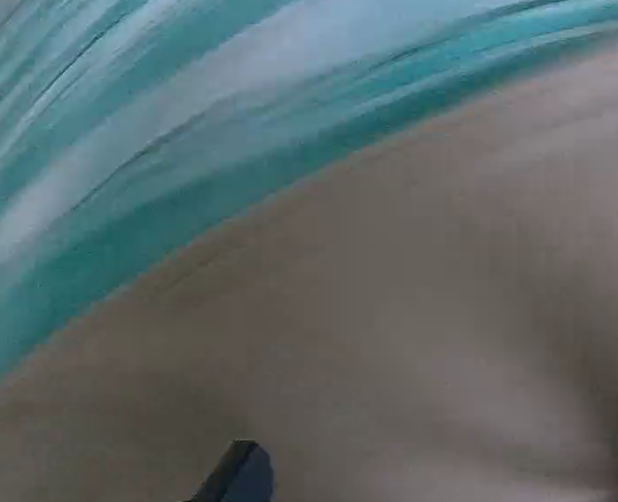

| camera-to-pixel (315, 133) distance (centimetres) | 17.9 |
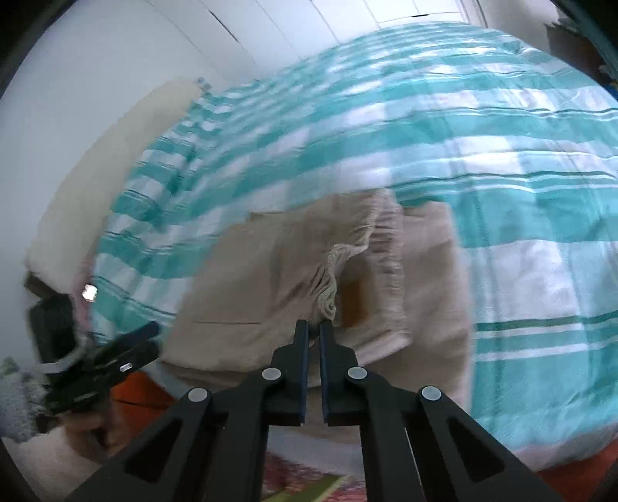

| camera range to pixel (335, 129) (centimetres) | 38.7 |
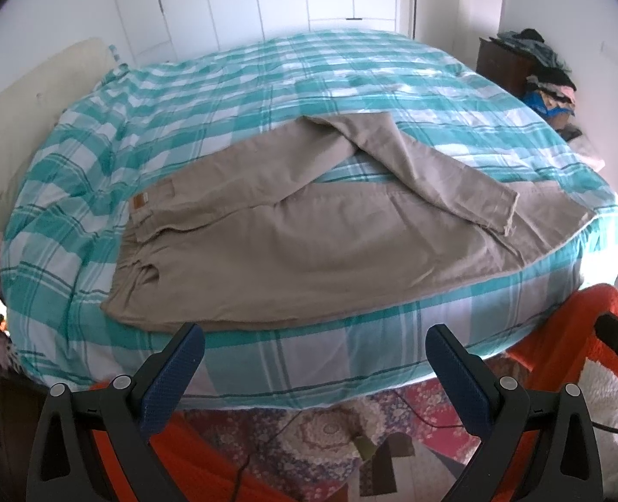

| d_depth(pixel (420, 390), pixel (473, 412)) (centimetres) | 57.6 |
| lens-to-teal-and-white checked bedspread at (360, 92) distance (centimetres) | 65.4 |
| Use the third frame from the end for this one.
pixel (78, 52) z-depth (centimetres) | 42.9 |
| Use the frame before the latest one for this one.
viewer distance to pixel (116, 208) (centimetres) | 64.9 |
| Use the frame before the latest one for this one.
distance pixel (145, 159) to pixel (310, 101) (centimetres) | 77.2 |
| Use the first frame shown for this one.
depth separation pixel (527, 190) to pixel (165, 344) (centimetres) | 4.5 |
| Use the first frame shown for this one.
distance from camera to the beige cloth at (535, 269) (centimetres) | 11.5 |
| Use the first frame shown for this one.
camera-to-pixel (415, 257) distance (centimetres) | 13.4 |
